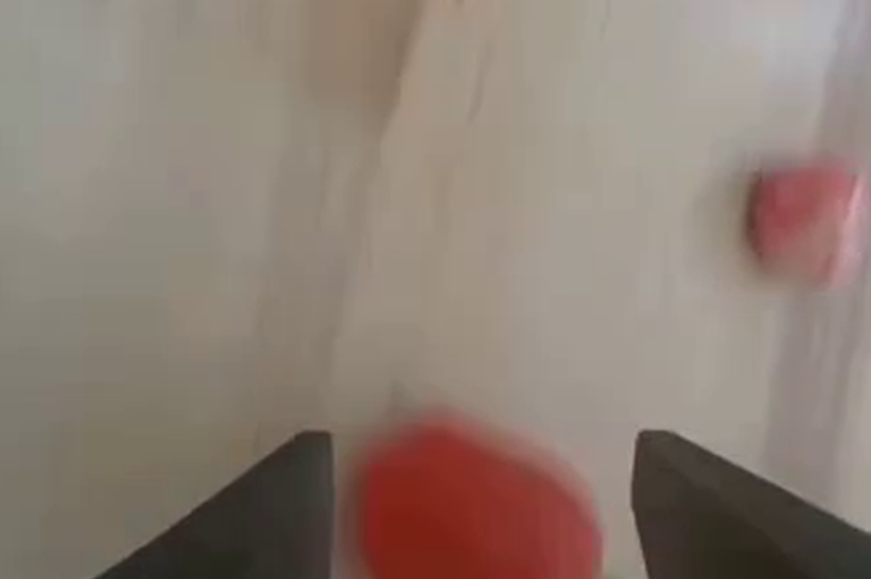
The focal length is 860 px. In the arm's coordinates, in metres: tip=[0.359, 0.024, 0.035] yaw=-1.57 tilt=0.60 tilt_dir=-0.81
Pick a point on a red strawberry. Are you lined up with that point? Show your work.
Red strawberry: at (476, 551)
Going straight down, the gripper lands at: (353, 426)
Error right in the image ≈ 0.012 m
Error up in the image ≈ -0.018 m
Image right, in the arm's axes = (cos(yaw), sin(yaw)) = (cos(-1.57), sin(-1.57)) = (0.001, -1.000)
Image up, in the arm's axes = (-sin(yaw), cos(yaw)) = (1.000, 0.001)
Move = error right × image right + error up × image up = 0.012 × (0.001, -1.000) + (-0.018) × (1.000, 0.001) = (-0.018, -0.012) m
Goal = tip + move = (0.359, 0.024) + (-0.018, -0.012) = (0.341, 0.012) m
Distance to move = √((-0.018)² + (-0.012)²) = 0.022 m
Lined up (within 0.02 m)? 0.022 ≥ 0.02, so no
